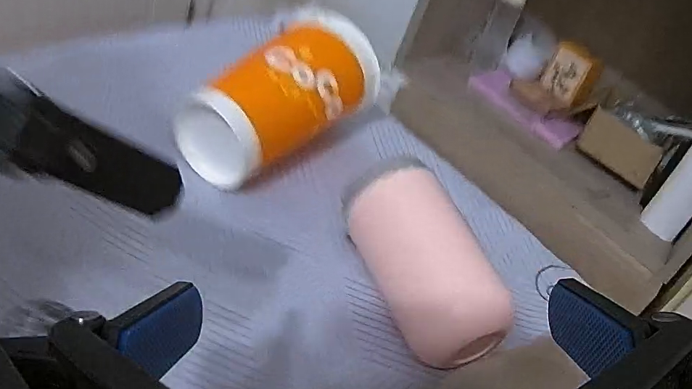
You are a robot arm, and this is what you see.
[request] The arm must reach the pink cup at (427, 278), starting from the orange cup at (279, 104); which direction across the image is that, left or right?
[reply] right
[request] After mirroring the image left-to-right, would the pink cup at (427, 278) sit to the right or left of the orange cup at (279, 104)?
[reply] left
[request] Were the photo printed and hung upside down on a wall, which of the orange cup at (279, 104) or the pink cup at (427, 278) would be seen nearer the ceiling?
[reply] the pink cup
